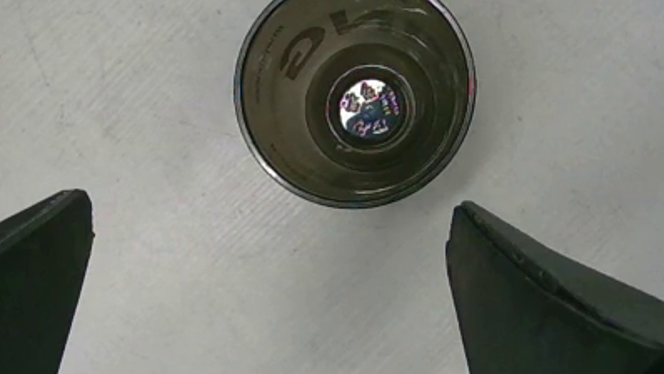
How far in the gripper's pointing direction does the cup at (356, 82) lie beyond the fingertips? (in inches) 5.9 in
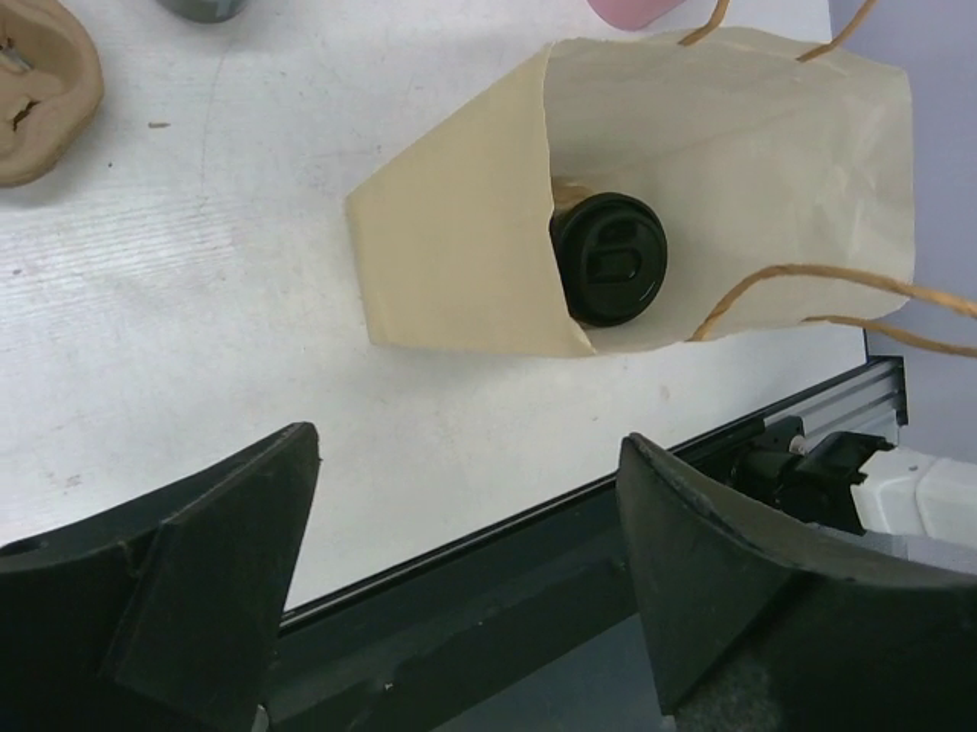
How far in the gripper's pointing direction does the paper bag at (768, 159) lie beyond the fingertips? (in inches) 9.7 in
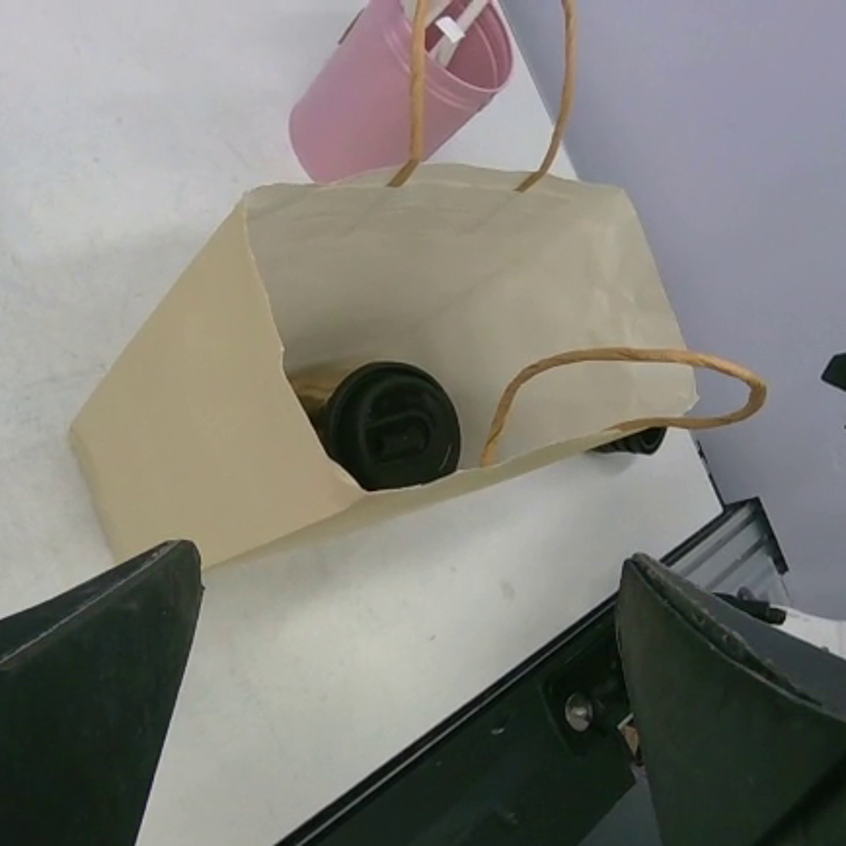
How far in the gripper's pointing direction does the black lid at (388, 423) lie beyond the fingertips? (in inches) 8.6 in
